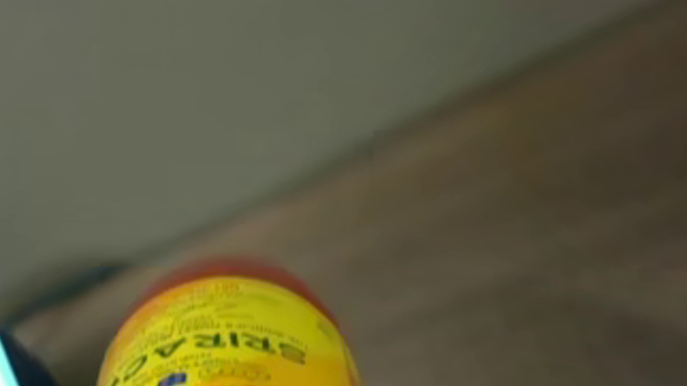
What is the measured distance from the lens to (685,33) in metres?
0.422

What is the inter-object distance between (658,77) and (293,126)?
199 millimetres

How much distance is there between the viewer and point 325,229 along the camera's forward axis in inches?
15.04

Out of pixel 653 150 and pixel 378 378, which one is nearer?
pixel 378 378

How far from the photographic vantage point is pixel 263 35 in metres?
0.316

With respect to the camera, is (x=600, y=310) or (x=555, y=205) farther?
(x=555, y=205)

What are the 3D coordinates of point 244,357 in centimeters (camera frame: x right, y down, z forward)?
(-1.3, 2.2, 9.1)

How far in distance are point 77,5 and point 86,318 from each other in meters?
0.185

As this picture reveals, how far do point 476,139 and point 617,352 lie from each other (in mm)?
136

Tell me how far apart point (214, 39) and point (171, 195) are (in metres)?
0.095

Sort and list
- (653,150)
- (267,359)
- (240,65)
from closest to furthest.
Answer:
(267,359) < (240,65) < (653,150)

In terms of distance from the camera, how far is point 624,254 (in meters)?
0.348

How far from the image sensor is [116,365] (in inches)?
3.88

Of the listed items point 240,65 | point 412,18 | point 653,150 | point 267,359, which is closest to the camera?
point 267,359

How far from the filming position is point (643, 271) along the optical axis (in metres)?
0.342

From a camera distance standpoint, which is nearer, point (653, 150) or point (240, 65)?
point (240, 65)

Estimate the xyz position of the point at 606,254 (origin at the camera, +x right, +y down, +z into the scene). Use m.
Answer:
(0.123, 0.030, 0.350)

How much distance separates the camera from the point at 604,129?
39.2cm

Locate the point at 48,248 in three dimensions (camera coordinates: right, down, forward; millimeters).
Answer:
(-155, 29, 345)

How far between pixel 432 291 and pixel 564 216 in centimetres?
7.6

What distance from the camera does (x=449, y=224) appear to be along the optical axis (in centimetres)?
37.2

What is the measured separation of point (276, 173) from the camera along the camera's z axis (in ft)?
1.270

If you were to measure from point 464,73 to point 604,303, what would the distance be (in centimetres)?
14.2
